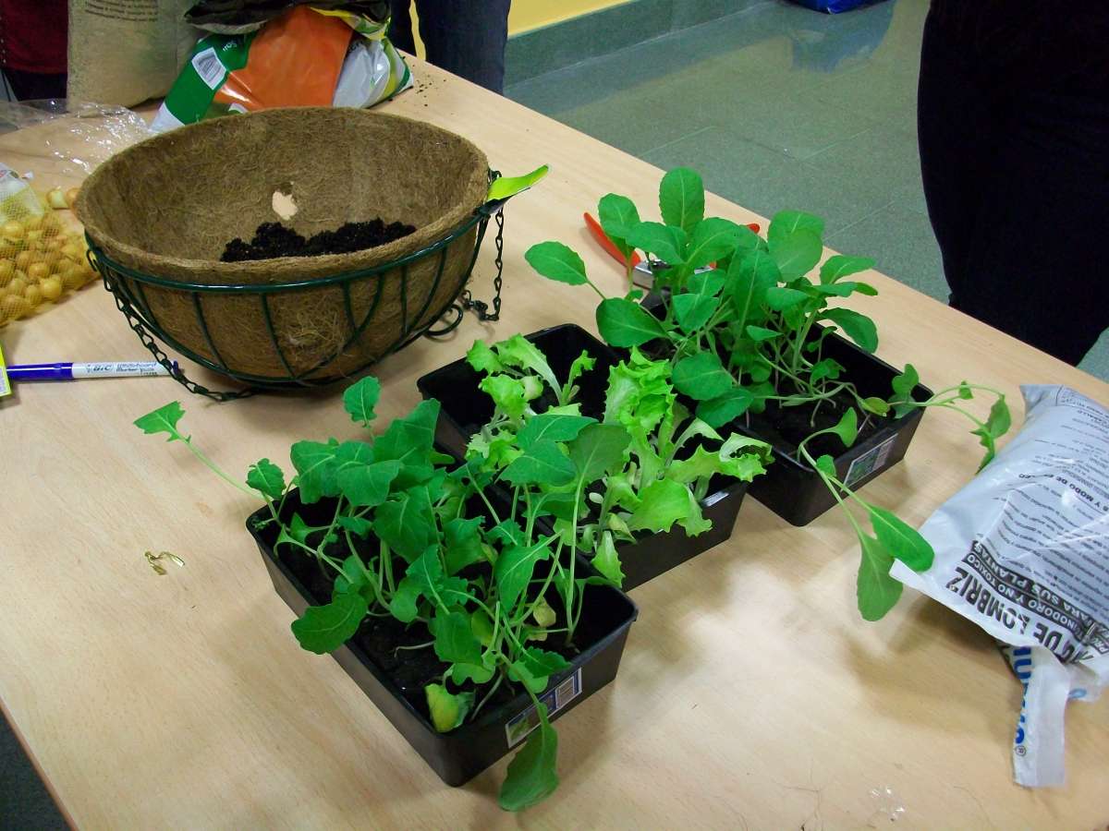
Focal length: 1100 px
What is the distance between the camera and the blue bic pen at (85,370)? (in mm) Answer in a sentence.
Relative to the camera, the blue bic pen at (85,370) sits at a depth of 903 mm.

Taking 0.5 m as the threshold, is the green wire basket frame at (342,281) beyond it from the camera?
yes

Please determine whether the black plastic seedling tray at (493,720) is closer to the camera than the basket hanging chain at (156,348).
yes

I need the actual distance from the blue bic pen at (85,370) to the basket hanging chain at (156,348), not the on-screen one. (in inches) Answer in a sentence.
The blue bic pen at (85,370) and the basket hanging chain at (156,348) sit about 2.6 in from each other.

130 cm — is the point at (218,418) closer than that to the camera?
yes

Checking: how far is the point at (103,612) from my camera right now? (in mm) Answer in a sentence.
Measured from the camera, the point at (103,612) is 742 mm away.

